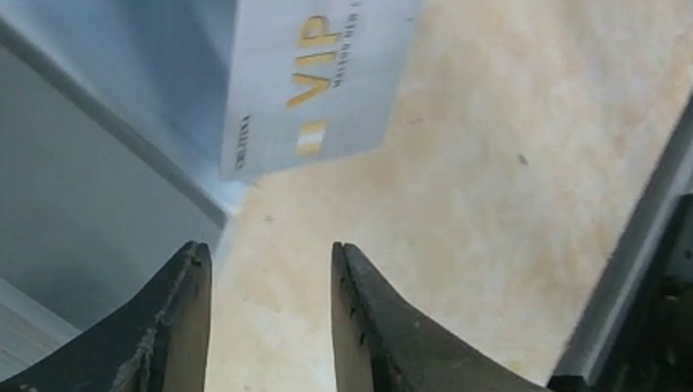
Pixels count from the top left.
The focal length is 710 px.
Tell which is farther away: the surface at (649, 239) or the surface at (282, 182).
the surface at (649, 239)

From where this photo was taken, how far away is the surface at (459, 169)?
approx. 12.2 inches

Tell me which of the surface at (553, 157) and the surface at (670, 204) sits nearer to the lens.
the surface at (553, 157)

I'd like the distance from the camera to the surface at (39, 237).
approx. 6.1 inches

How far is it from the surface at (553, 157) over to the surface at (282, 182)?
approx. 7.1 inches

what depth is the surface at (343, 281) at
approx. 4.8 inches

